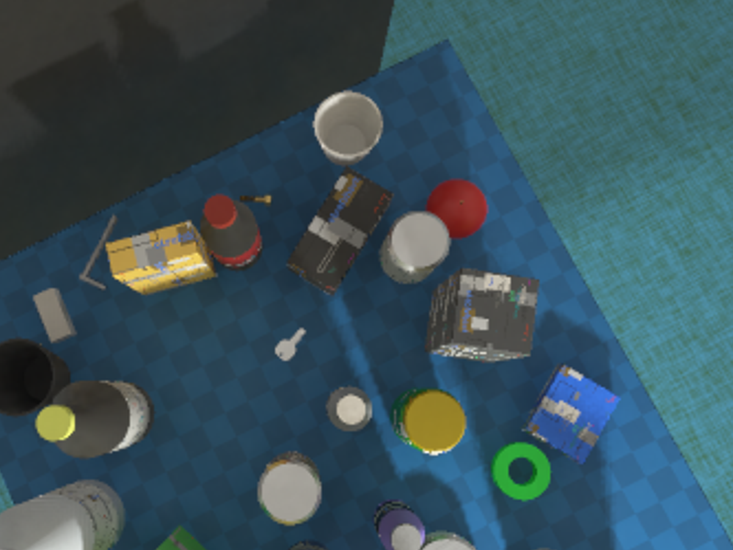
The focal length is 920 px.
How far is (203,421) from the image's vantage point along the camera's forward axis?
3.540 feet

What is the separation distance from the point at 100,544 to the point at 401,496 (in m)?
0.347

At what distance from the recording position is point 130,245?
0.912 m

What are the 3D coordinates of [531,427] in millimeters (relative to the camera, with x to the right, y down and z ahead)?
(182, 172, 1075)

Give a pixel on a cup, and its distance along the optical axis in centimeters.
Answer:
(348, 126), 112.9 centimeters

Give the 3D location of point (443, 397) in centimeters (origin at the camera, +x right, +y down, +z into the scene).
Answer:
(7.5, 12.3, 95.5)

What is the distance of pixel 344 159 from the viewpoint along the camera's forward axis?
1060mm

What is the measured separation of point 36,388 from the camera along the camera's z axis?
106.7 cm

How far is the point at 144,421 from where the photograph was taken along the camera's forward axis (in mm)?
1009

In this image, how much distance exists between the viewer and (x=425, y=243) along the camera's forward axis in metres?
0.997

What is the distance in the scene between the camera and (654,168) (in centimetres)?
210.1

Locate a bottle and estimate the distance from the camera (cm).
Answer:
[232,232], 92.5 cm

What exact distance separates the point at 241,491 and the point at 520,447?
0.323m

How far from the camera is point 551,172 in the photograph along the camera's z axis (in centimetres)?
208.6
